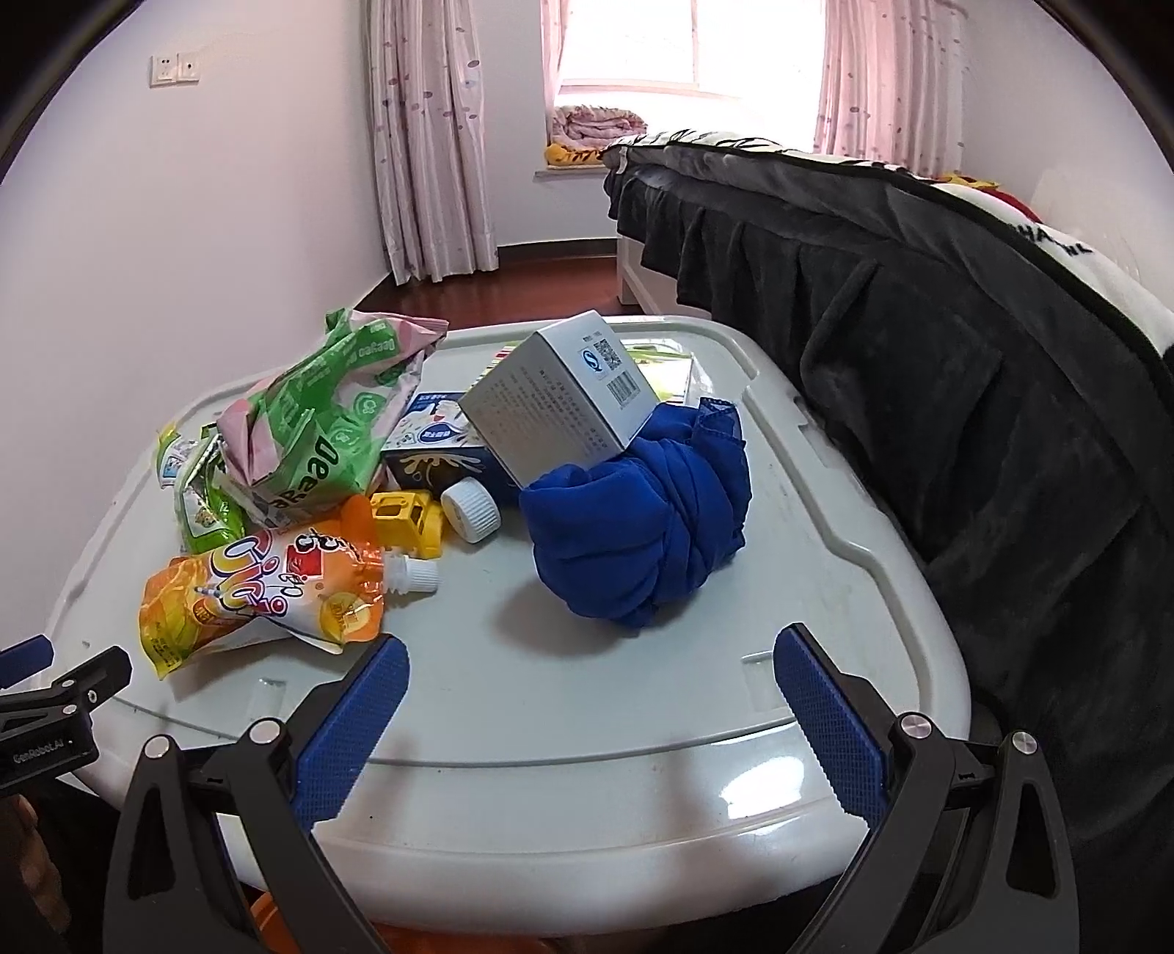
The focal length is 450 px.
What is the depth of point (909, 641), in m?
0.171
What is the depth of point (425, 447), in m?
0.223
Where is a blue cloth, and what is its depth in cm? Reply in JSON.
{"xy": [637, 529], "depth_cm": 15.9}
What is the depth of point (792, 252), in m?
0.304
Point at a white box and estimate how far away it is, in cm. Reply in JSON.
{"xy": [557, 403], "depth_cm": 18.3}
